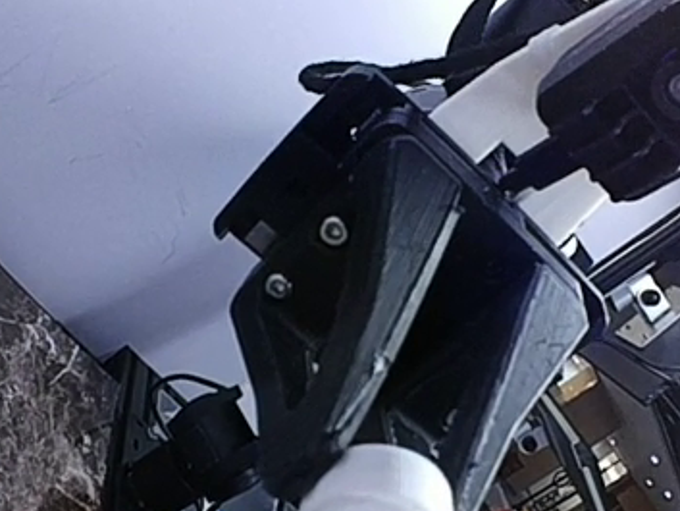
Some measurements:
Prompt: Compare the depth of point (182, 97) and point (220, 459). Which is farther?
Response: point (182, 97)

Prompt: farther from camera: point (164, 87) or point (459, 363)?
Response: point (164, 87)

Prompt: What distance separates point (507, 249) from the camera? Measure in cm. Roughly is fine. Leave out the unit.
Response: 16

